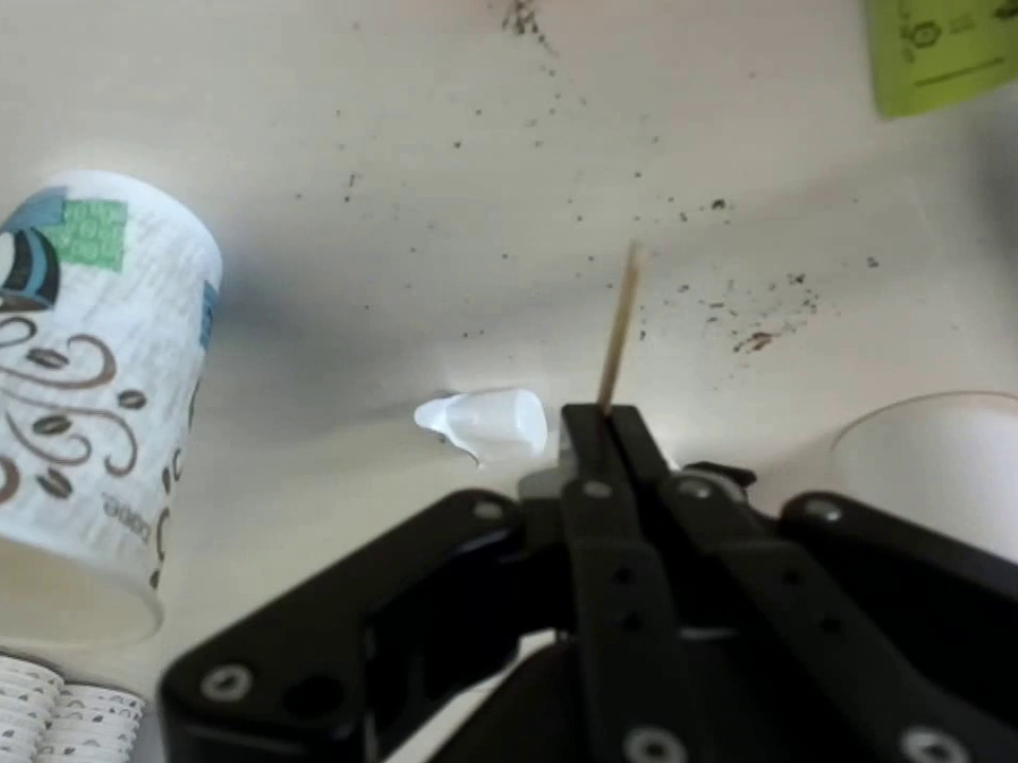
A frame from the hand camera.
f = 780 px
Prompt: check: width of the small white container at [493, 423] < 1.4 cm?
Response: nope

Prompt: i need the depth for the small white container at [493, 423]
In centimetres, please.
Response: 28.8 cm

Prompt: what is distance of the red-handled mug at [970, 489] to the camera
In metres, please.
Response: 0.270 m

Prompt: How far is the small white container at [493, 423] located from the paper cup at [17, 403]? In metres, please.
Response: 0.162 m

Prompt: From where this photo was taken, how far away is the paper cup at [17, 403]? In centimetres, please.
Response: 16.9 cm

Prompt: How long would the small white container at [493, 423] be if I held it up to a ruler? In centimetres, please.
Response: 4.2 cm

